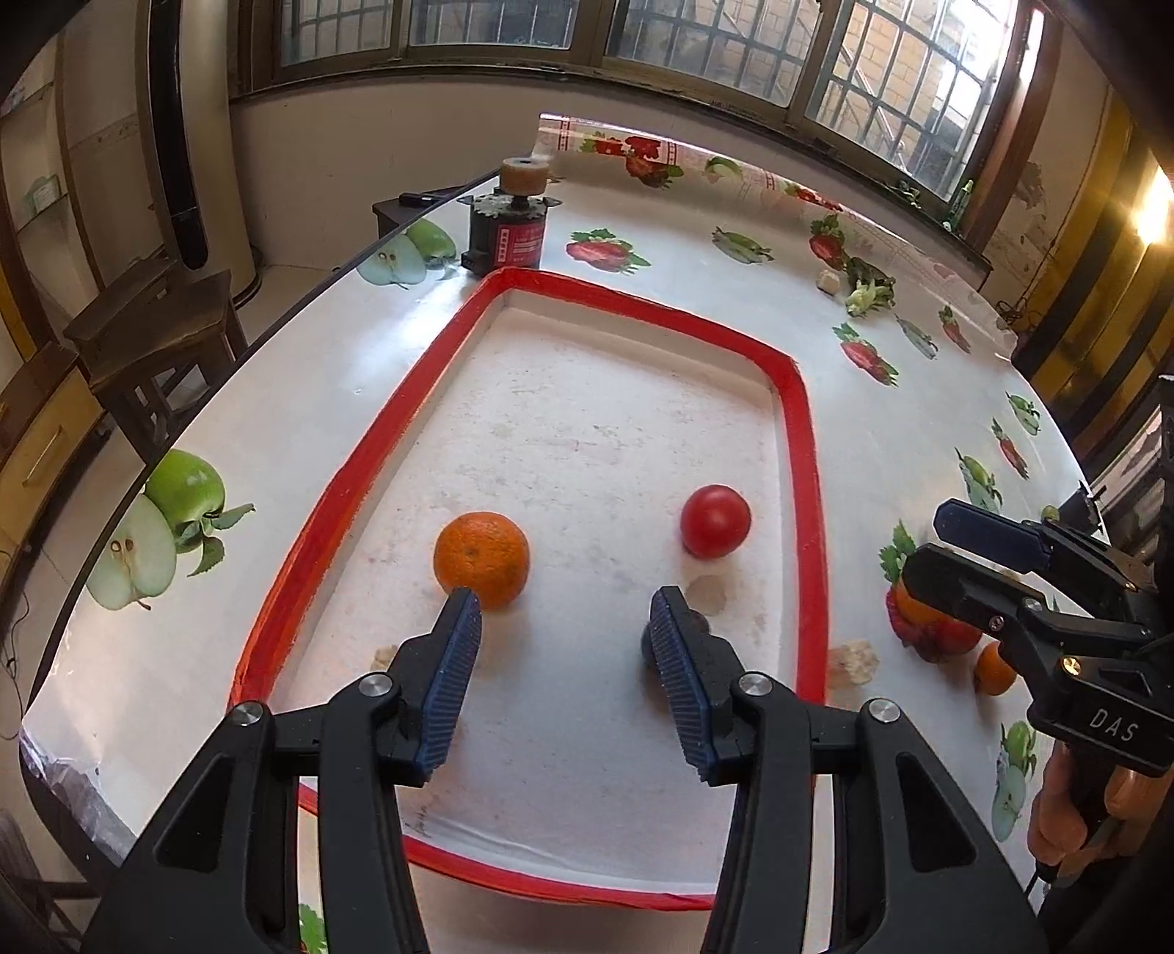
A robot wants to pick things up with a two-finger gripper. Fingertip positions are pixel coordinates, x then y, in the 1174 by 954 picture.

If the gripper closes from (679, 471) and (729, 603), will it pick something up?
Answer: Yes

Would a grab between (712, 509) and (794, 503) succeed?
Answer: No

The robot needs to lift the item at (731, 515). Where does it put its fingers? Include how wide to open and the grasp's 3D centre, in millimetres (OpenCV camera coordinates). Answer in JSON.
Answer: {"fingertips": [[663, 495], [748, 569]], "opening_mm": 54, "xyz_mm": [66, 23, 202]}

